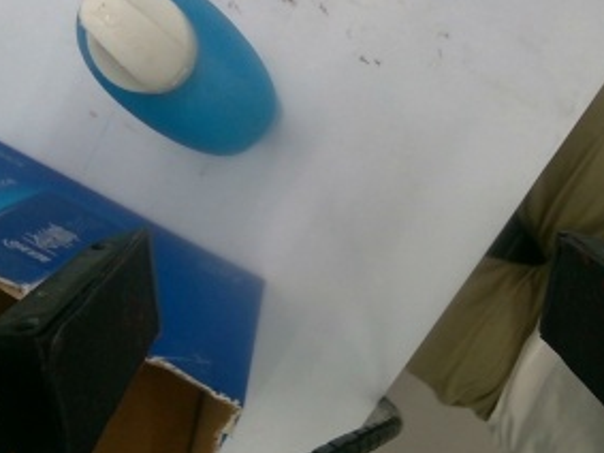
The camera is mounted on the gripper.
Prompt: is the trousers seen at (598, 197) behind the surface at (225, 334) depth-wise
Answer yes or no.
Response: Yes

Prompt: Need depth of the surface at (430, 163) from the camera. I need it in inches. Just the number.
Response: 13.4

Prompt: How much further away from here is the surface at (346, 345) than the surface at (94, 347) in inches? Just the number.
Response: 11.6

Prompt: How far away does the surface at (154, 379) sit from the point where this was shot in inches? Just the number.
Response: 12.8

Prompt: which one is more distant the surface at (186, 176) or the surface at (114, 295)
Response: surface at (186, 176)

